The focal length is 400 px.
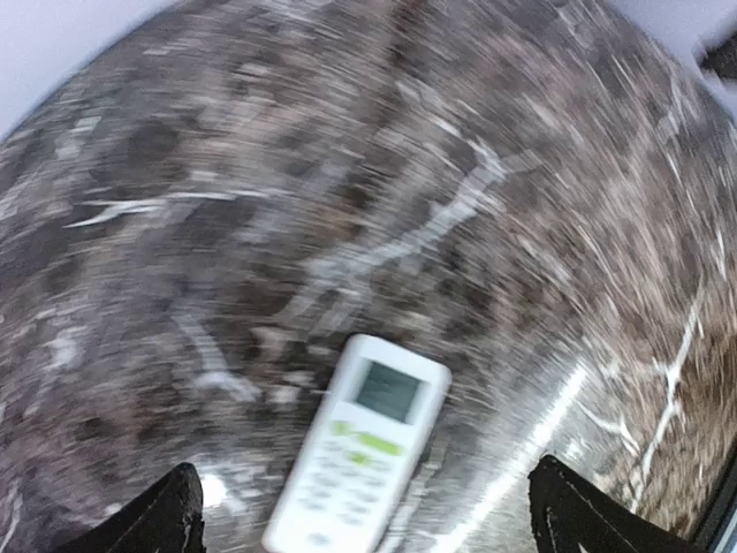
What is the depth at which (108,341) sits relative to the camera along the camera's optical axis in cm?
22.5

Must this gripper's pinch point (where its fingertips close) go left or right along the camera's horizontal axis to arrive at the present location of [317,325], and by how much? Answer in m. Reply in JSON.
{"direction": "left", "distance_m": 0.027}

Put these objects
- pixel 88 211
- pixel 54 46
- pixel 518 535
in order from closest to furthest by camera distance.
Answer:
pixel 518 535, pixel 88 211, pixel 54 46

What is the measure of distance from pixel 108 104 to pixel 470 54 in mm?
328

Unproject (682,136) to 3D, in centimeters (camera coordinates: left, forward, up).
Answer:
(-34.6, 30.5, 15.1)

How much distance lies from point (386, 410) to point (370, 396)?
1.2 cm

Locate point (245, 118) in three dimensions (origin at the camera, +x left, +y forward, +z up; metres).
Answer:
(0.086, 0.277, 0.122)

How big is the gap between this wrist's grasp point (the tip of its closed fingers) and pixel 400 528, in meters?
0.147

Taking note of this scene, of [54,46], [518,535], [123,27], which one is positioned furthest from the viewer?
[123,27]

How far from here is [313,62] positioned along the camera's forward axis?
296 mm

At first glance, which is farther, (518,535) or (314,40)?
(314,40)

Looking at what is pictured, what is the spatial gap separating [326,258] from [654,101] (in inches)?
15.41

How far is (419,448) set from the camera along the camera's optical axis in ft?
0.713

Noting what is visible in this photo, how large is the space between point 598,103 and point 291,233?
309mm

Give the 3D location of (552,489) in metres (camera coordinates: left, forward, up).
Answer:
(-0.048, 0.081, -0.053)

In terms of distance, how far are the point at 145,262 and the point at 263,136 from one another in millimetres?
123

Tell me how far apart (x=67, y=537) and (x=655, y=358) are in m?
0.451

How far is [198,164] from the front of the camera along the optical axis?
264 mm

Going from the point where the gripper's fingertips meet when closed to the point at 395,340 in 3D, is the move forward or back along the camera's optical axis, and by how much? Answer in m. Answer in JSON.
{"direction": "forward", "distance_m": 0.143}

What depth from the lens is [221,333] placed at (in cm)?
23.1

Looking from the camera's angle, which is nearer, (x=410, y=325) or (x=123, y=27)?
(x=410, y=325)

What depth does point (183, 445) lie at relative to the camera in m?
0.210

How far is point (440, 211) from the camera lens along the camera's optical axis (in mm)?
261

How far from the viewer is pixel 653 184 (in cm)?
28.2

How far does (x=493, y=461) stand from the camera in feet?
0.709

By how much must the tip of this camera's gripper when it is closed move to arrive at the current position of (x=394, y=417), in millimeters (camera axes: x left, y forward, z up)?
(-17, 115, -23)

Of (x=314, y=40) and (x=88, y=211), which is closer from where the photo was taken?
(x=88, y=211)
